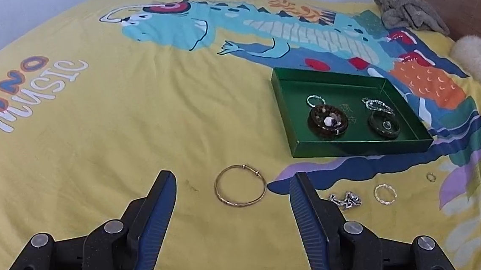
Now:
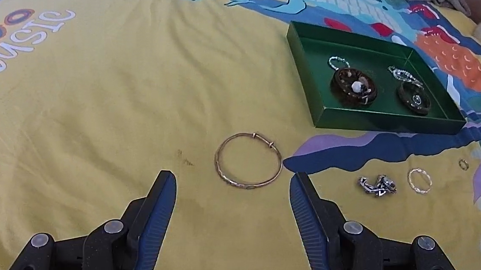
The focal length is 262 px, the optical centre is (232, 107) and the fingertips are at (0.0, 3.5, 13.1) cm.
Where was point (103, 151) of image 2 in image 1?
[129, 183]
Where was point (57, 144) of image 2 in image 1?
[91, 178]
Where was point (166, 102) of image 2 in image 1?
[175, 143]
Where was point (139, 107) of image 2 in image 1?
[153, 148]
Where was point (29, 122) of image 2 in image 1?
[64, 162]
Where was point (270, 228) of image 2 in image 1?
[260, 237]
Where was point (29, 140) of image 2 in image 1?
[67, 175]
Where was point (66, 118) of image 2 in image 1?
[95, 158]
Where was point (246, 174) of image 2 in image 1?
[238, 196]
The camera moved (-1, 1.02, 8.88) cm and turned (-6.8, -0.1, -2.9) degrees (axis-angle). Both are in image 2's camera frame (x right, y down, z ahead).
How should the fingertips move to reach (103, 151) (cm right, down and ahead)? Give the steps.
In image 1: (129, 183)
Lens distortion: too large to triangulate
Depth ≈ 24.2 cm
Right of the camera ≈ -13.3 cm
Down from the camera ≈ 4.4 cm
From the fingertips = (right, down, depth) - fingertips = (-13.3, 4.4, 24.2) - (0.0, 3.5, 13.1) = (-13.3, 0.9, 11.1) cm
If I closed now, would that point be between the fingertips? no
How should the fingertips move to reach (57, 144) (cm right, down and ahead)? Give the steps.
In image 1: (91, 178)
Lens distortion: too large to triangulate
Depth ≈ 23.2 cm
Right of the camera ≈ -18.7 cm
Down from the camera ≈ 3.9 cm
From the fingertips = (right, down, depth) - fingertips = (-18.7, 3.9, 23.2) - (0.0, 3.5, 13.1) = (-18.7, 0.4, 10.1) cm
If I closed now, would that point be between the fingertips? no
